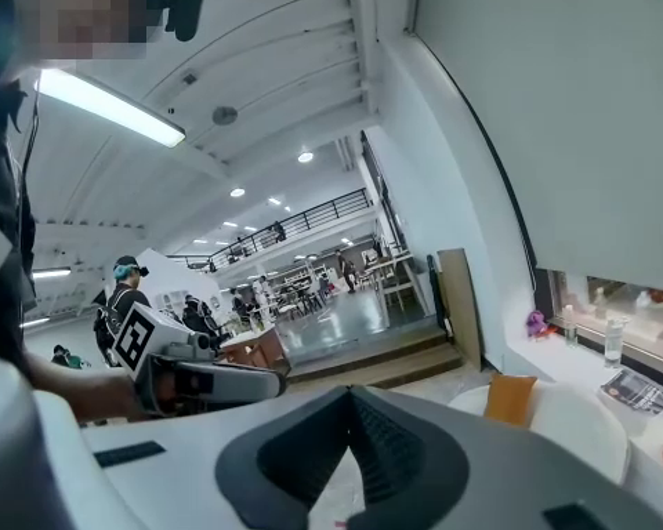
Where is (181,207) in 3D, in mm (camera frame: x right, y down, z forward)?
(-2255, -889, 2811)

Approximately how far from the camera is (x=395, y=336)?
7.492ft

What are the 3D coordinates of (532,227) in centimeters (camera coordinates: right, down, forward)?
(108.8, -23.7, 84.8)

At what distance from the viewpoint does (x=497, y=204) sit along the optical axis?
97.5 cm

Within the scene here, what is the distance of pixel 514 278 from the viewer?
3.142 feet

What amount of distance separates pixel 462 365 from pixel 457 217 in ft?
4.259

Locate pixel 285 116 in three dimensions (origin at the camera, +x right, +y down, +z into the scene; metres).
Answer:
(-0.546, -1.682, 2.129)

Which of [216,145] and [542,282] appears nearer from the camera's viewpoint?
[542,282]

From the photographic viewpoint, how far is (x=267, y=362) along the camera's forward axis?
2226 mm

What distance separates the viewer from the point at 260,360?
6.979 feet

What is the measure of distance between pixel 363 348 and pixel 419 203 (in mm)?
1749

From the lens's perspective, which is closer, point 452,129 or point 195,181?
point 452,129

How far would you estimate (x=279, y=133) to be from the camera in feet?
7.879

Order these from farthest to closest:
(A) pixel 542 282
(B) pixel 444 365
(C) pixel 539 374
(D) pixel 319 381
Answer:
1. (D) pixel 319 381
2. (B) pixel 444 365
3. (A) pixel 542 282
4. (C) pixel 539 374

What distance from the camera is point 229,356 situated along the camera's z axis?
223.3 cm

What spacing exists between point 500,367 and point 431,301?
1237 mm

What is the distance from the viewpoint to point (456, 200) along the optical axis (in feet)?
3.931

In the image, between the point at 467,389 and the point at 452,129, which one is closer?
the point at 452,129

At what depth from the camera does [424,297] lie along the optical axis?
7.642 ft

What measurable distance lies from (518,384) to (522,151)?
42.27 inches

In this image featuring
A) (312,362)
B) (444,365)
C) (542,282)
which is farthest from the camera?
(312,362)

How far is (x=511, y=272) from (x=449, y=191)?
26.31 inches

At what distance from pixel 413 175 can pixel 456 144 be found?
941mm
